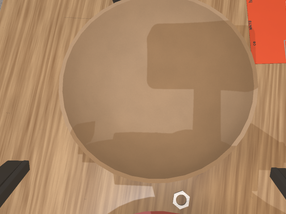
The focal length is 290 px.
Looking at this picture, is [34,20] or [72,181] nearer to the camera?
[72,181]

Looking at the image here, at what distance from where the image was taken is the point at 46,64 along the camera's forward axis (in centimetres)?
27.8

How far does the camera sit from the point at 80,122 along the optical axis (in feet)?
0.750

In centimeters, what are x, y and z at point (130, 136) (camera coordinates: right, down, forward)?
(-1.1, 2.6, 24.8)

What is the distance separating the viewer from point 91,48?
0.246 m

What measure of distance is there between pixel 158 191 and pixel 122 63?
0.118 metres

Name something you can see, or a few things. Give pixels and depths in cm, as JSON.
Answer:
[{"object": "nut", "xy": [182, 205], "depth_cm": 23.3}, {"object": "bowl", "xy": [158, 89], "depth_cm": 25.9}, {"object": "card", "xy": [279, 32], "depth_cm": 26.5}]

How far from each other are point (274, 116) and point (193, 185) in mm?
93

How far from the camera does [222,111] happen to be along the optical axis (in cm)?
23.6

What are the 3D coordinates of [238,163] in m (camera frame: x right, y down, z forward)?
(0.081, 0.048, 0.243)

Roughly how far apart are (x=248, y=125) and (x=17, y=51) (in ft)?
0.730

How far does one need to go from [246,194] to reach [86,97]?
15.6cm

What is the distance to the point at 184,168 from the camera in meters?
0.213

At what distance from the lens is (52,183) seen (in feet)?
0.828

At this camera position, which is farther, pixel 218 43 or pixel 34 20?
pixel 34 20

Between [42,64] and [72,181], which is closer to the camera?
[72,181]

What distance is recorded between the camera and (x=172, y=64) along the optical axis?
10.36 inches

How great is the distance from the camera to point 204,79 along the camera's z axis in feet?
0.836
